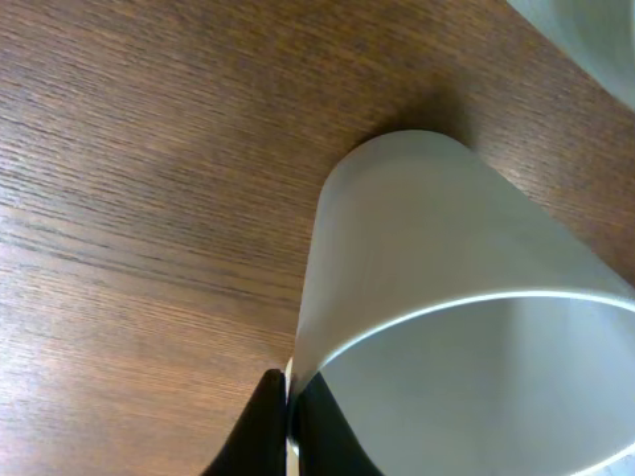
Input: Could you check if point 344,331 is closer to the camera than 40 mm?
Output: no
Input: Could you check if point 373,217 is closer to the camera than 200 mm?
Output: yes
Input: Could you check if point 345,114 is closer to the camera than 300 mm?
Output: yes
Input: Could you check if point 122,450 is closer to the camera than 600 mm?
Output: yes
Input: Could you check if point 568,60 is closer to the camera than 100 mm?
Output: no
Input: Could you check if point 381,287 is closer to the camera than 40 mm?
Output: no
